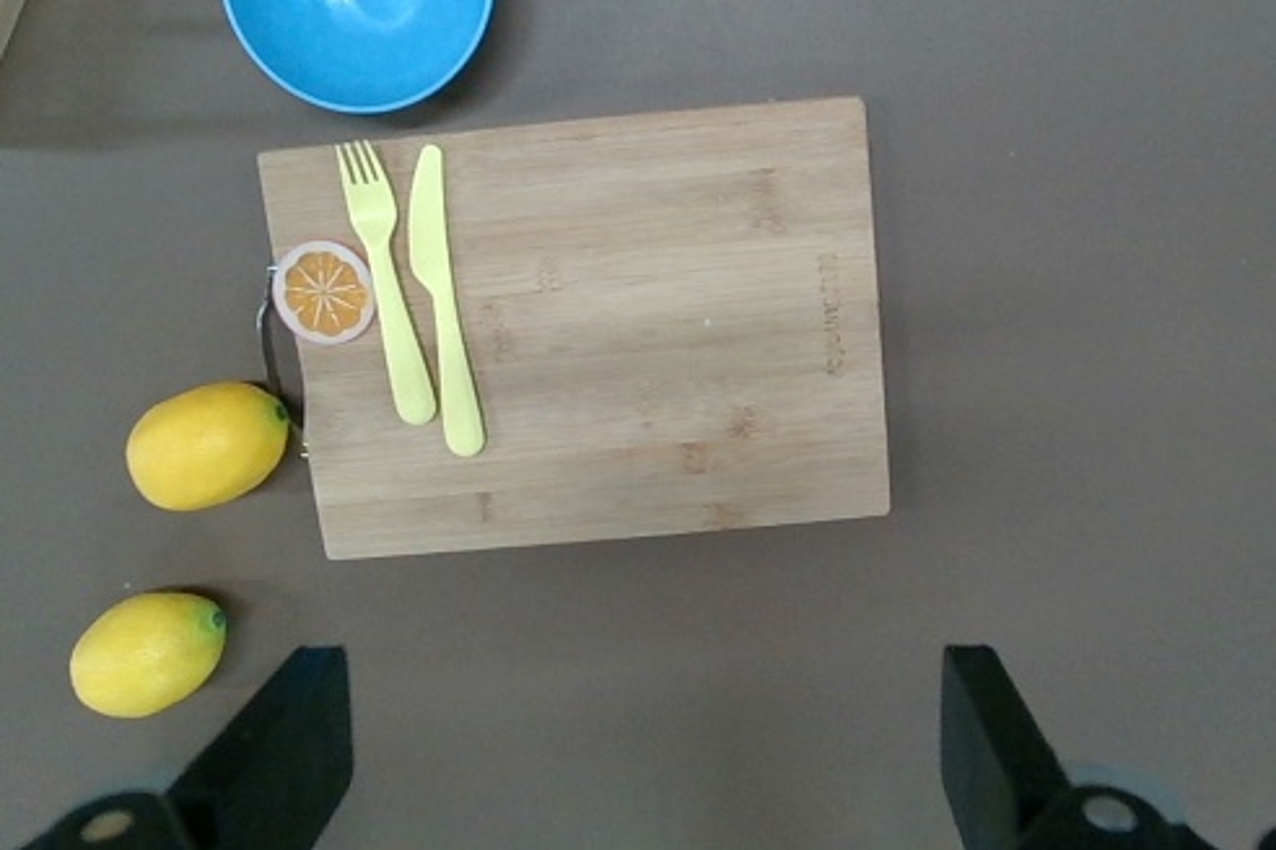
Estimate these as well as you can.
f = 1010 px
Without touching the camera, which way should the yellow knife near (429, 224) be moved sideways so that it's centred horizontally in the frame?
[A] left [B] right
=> B
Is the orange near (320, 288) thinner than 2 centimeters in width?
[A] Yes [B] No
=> B
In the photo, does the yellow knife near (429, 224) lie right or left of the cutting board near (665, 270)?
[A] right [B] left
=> B
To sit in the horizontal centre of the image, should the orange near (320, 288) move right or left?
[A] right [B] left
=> A
